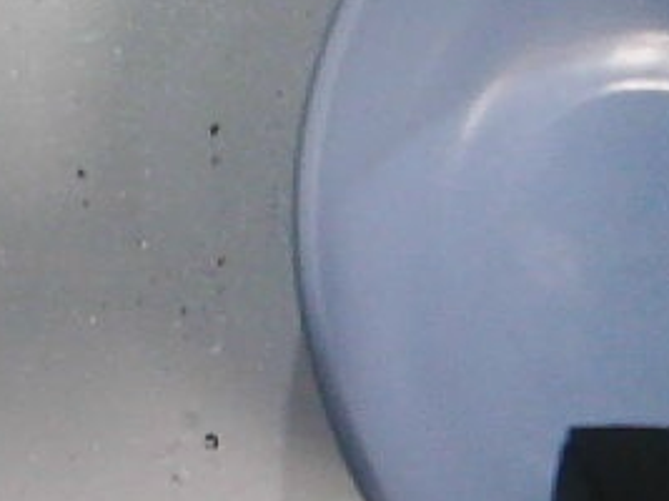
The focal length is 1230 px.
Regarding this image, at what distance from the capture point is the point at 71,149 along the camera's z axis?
0.205 m

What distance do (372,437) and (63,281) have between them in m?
0.071

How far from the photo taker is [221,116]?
0.688ft

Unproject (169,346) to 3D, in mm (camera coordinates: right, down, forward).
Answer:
(-28, 16, 205)

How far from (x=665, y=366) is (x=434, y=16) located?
73 mm

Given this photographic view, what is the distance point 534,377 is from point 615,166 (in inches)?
1.52

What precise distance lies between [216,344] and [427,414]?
3.7cm

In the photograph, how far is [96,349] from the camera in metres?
0.203

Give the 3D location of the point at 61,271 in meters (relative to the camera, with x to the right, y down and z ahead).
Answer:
(-0.046, 0.004, 0.203)

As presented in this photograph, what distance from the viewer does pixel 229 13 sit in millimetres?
212

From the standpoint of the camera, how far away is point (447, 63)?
8.16 inches

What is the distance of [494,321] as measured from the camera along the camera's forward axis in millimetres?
212

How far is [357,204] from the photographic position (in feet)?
0.669

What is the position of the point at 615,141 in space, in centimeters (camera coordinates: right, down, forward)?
(4.8, -1.9, 21.7)

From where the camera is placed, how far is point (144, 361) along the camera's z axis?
0.204m

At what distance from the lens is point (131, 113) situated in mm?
207

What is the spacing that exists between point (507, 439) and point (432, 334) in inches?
0.85

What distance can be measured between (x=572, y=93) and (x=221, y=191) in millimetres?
63
